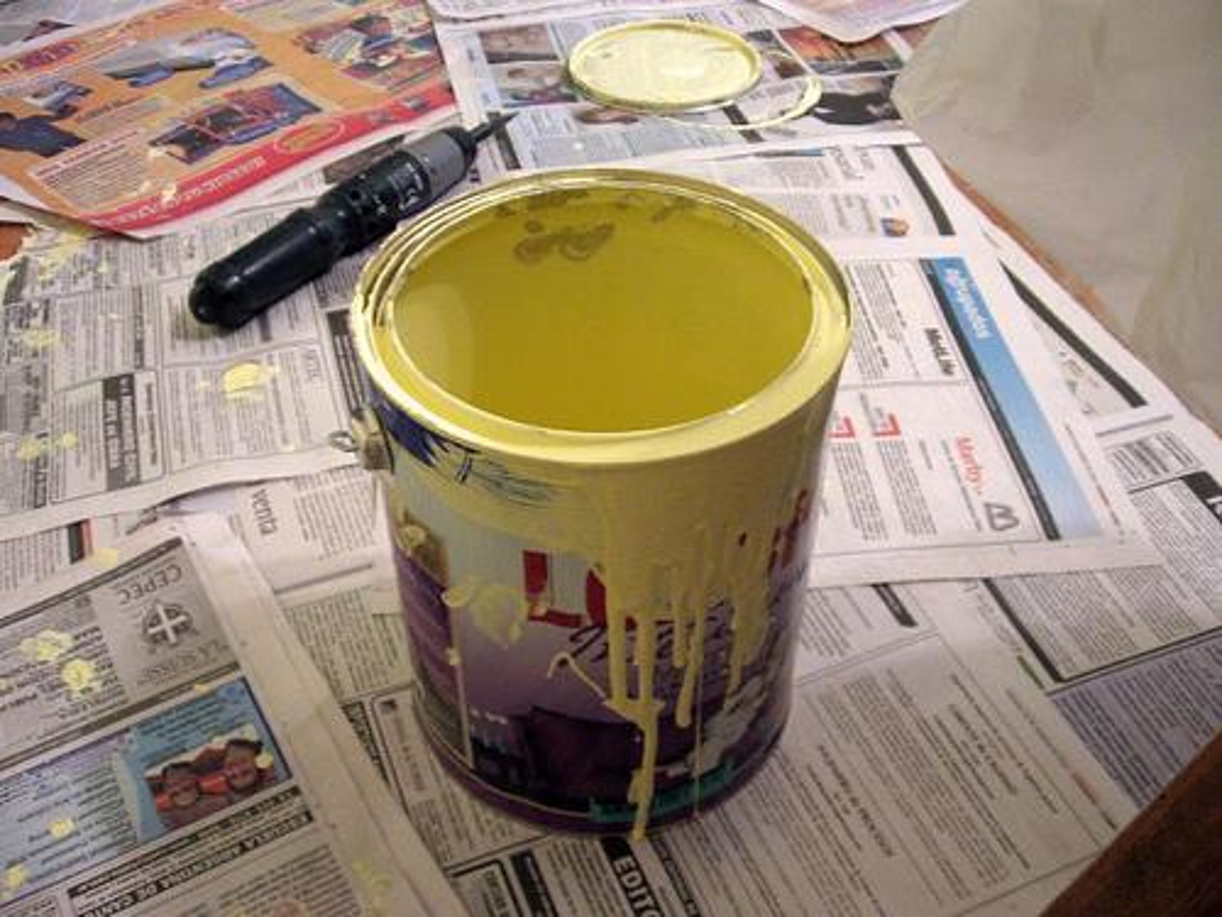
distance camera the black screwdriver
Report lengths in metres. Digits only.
1.119

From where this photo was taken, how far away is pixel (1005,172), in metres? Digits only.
0.956

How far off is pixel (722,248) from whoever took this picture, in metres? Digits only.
0.843

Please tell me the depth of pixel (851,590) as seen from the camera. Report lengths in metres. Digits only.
0.974

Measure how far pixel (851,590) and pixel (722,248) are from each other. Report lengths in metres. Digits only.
0.215

